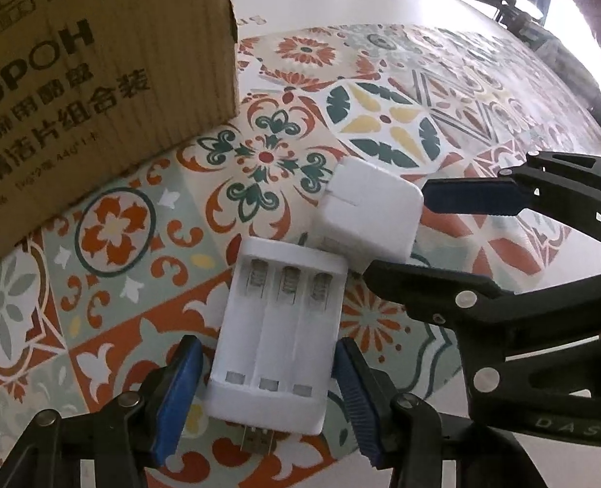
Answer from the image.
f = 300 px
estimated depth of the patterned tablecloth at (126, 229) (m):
0.135
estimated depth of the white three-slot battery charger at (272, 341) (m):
0.113
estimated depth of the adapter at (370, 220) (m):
0.119
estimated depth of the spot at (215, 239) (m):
0.138
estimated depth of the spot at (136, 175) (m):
0.149
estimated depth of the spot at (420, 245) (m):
0.151
